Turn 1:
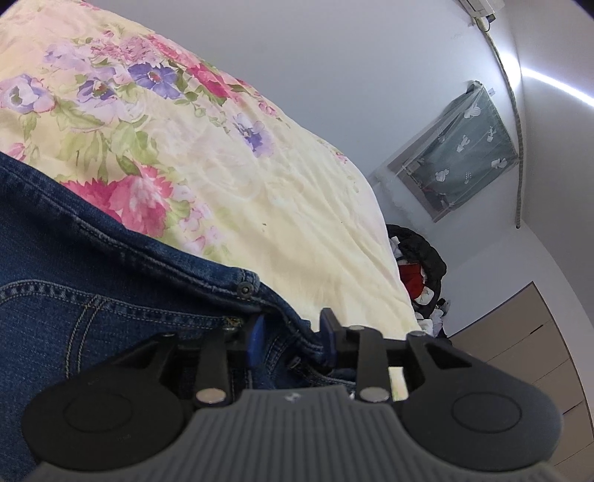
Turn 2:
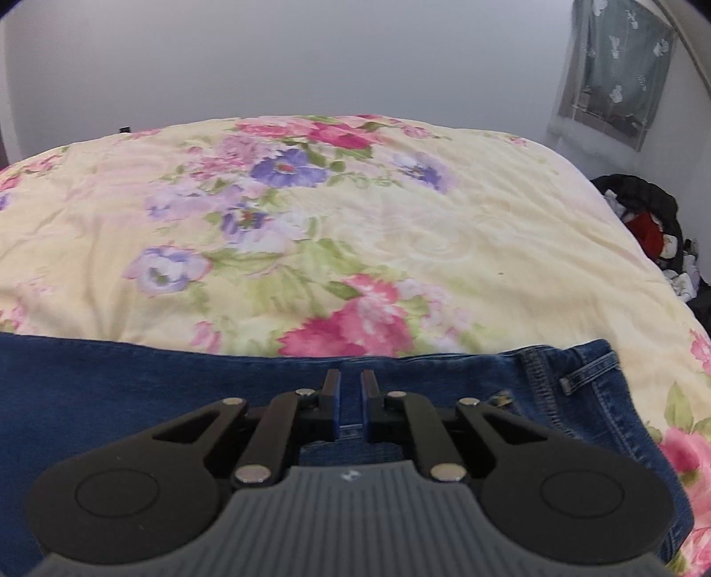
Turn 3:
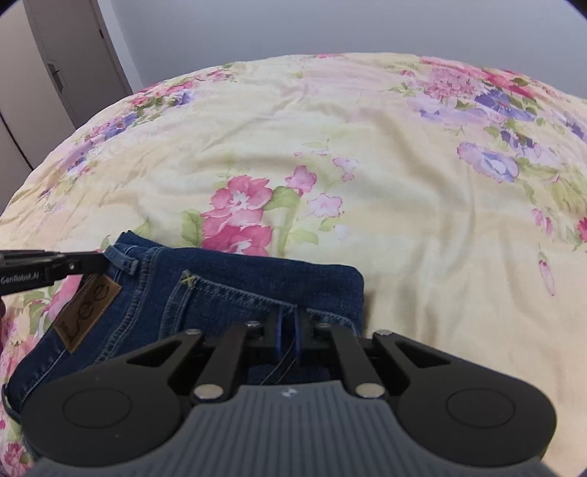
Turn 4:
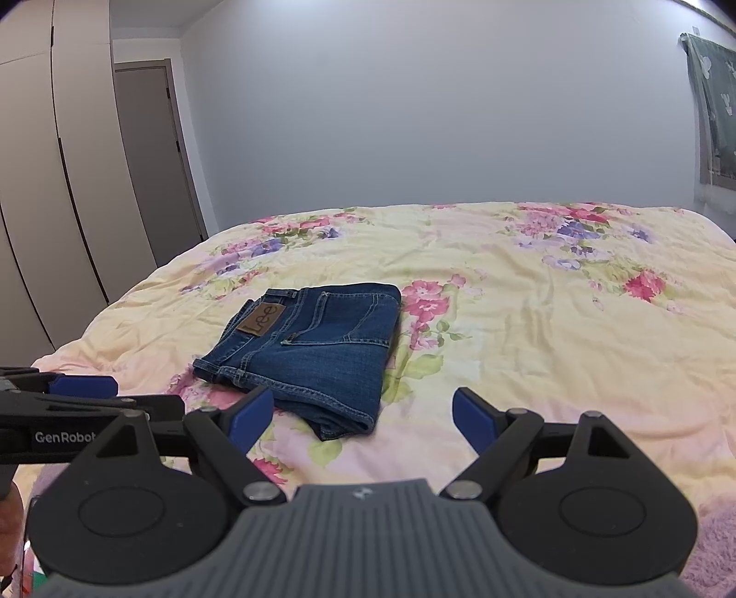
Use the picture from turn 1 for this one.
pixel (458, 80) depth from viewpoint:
1420mm
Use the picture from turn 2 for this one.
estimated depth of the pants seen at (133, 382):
188mm
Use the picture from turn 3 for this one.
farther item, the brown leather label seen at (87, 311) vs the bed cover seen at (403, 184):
the bed cover
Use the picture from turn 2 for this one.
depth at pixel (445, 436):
70mm
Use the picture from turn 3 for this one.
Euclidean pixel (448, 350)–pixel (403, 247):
88mm
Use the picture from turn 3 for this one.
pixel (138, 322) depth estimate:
168mm
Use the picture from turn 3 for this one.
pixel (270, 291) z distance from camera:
164mm
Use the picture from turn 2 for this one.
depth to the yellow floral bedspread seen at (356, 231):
310mm
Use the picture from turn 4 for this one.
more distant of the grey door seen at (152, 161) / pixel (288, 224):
the grey door seen at (152, 161)
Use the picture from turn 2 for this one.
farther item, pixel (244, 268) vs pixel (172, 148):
pixel (172, 148)
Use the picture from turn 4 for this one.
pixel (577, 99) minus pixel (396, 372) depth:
1014mm
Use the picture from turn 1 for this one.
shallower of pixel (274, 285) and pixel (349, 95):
pixel (274, 285)
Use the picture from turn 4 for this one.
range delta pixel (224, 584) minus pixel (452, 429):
-292mm
